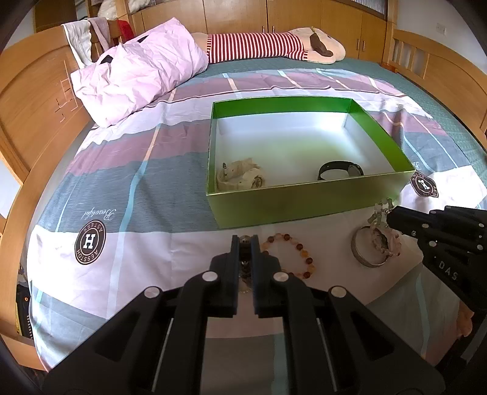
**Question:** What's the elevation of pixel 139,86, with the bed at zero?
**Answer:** 0.073 m

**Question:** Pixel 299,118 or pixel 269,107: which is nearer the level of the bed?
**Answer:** pixel 299,118

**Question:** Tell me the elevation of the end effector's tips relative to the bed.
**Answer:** 0.085 m

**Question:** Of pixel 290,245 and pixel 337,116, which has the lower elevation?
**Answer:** pixel 290,245

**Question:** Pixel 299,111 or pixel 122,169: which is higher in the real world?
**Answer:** pixel 299,111

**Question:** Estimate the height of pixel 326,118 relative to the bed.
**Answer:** 0.024 m

